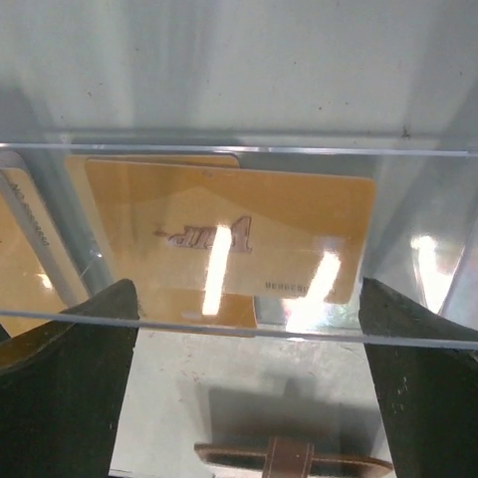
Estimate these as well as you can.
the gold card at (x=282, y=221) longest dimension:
9 centimetres.
